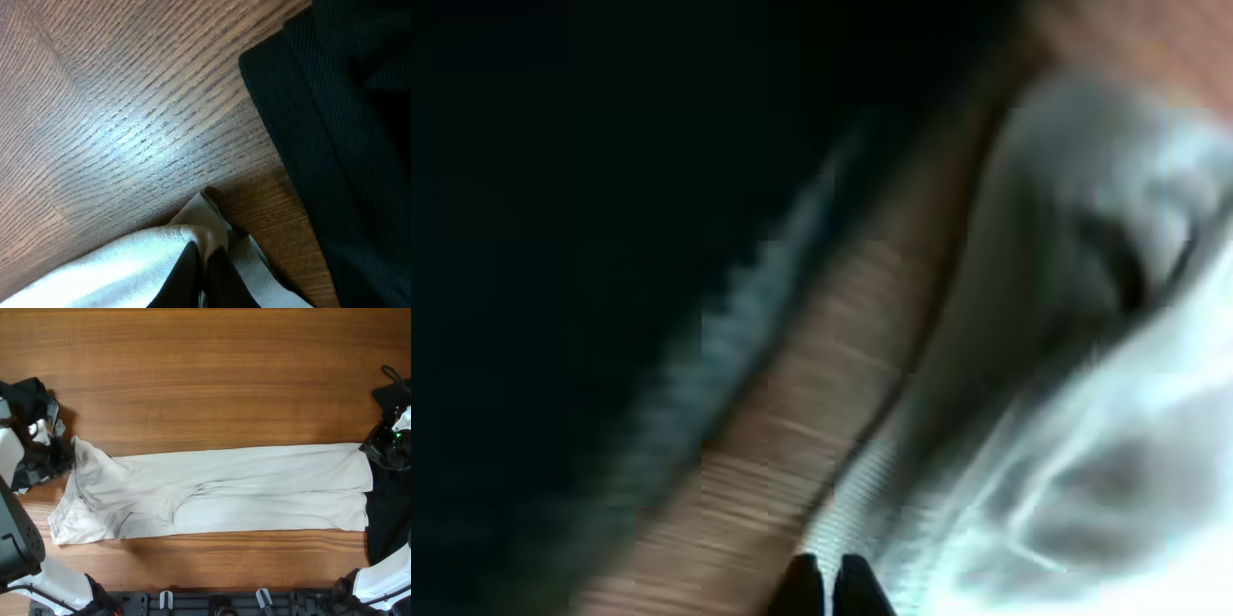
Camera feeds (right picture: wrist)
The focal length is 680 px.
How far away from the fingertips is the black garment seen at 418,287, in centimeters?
roughly 6.7 cm

